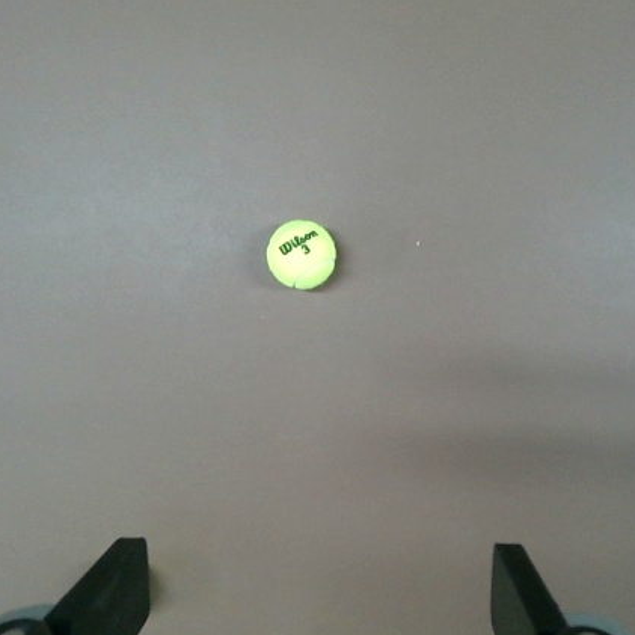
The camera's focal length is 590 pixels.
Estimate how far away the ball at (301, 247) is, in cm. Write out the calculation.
Physical span ≈ 6.6 cm
Endpoints: (301, 220), (301, 288)
Apparent span = 288 - 220 = 68 px
Distance = focal length × physical span / apparent span = 590 × 6.6 / 68 = 57.3 cm
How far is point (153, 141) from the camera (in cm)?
60.9
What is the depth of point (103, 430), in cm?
64.6
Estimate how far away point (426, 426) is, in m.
0.65
